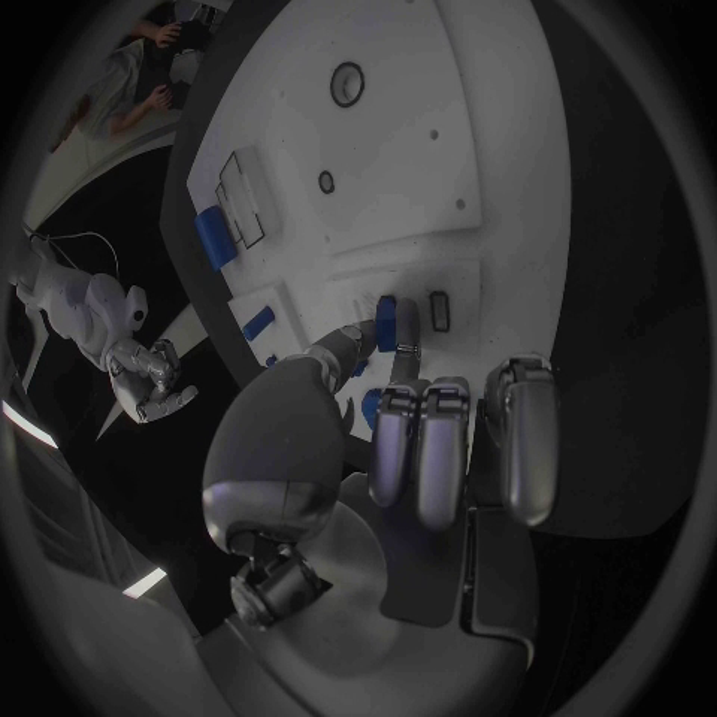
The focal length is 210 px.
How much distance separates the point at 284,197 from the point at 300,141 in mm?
47

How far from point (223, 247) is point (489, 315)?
0.880 feet

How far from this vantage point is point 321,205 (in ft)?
0.401

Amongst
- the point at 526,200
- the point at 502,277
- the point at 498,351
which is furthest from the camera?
the point at 498,351

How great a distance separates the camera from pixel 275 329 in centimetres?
23.5

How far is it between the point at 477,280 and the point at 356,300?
8.7cm

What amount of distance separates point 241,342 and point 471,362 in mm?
420

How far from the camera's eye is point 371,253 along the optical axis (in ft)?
0.441

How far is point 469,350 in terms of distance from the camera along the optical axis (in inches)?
4.94

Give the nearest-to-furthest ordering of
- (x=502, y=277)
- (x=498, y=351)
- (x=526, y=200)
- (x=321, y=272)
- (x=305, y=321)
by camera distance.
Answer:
(x=526, y=200), (x=502, y=277), (x=498, y=351), (x=321, y=272), (x=305, y=321)

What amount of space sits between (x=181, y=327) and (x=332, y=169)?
5.296 feet

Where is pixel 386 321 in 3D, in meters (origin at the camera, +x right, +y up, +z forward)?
(0.015, 0.018, 0.124)

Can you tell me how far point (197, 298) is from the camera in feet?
1.375

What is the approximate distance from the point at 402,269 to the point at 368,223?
31 mm

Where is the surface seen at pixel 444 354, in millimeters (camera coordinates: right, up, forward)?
(63, 3, 149)

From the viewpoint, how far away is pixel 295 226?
0.153 meters

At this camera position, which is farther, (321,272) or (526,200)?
(321,272)

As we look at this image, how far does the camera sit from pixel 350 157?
0.315 ft

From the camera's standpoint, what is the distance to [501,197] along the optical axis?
76 mm

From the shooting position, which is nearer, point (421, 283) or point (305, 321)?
point (421, 283)

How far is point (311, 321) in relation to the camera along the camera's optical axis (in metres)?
0.213

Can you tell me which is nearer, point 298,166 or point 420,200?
point 420,200

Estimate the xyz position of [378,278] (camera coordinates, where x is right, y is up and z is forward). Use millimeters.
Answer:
(11, 43, 133)
